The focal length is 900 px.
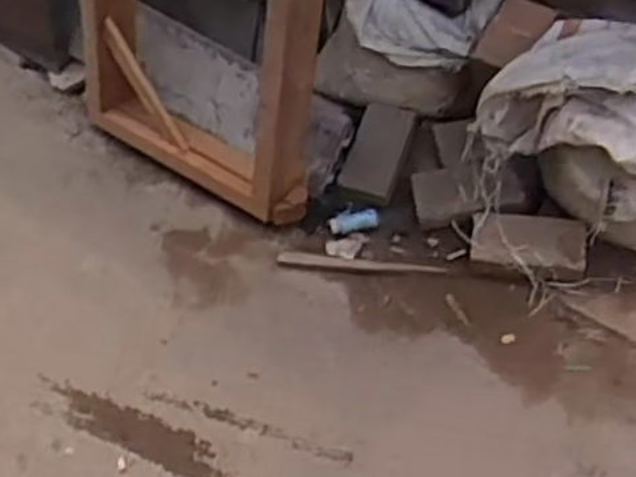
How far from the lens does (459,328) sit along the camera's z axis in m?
1.71

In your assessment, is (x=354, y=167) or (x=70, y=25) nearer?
(x=354, y=167)

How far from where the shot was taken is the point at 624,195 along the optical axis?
5.213ft

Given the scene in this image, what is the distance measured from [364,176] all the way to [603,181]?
496 mm

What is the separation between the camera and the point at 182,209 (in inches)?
75.55

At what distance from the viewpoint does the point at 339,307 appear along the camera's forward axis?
5.712 ft

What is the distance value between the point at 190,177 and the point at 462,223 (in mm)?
586

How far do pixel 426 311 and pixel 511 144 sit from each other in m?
0.36

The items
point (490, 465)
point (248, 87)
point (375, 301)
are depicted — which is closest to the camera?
point (490, 465)

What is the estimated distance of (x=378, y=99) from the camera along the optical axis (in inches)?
75.89

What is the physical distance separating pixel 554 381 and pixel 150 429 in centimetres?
73.6

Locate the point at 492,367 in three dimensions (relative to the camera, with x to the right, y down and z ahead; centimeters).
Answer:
(32.5, 23.9, 166.5)

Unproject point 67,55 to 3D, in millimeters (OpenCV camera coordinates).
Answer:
(-603, -442, 2186)

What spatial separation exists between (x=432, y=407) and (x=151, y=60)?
94.5 centimetres

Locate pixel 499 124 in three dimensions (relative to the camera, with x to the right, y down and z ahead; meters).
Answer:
(0.335, -0.210, 1.646)

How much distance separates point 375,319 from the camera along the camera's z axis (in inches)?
68.19

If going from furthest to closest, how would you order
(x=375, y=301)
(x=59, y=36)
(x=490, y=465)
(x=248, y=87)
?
(x=59, y=36) → (x=248, y=87) → (x=375, y=301) → (x=490, y=465)

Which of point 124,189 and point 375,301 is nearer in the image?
point 375,301

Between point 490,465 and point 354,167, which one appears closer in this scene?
point 490,465

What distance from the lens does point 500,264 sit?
172.5cm

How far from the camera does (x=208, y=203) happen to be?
192.4 centimetres

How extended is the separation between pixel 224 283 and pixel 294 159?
0.28 meters

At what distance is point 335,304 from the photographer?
175.4 centimetres
